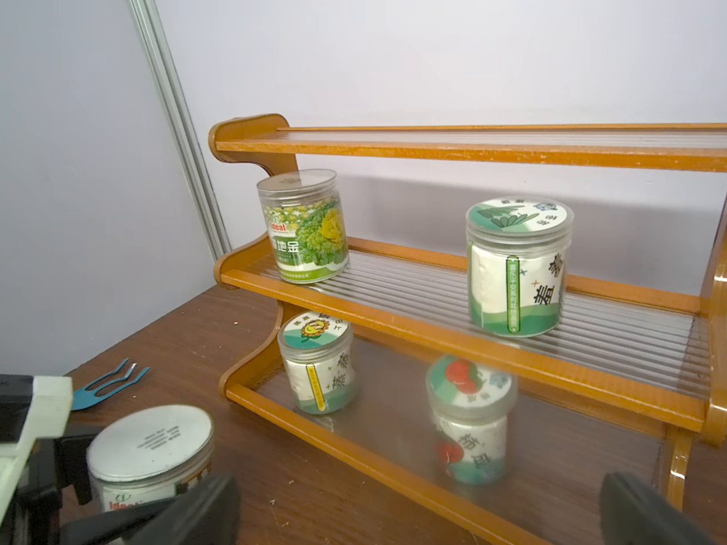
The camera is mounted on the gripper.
<question>Can you tell me whether the spot at pixel column 380, row 304 or the spot at pixel column 248, row 196 is closer to the camera?</question>
<answer>the spot at pixel column 380, row 304</answer>
<question>Can you see whether the spot at pixel column 387, row 502 or the spot at pixel column 623, row 247 is farther from the camera?</question>
<answer>the spot at pixel column 623, row 247</answer>
<question>What's the distance from my viewpoint to the spot at pixel column 631, row 166?</question>
<answer>213mm</answer>
<question>Checking: how far is the spot at pixel column 387, row 502 from the spot at pixel column 631, row 166?</question>
<answer>338mm</answer>
<question>what is distance of the spot at pixel column 555, row 447 to the camera</question>
<answer>379mm</answer>
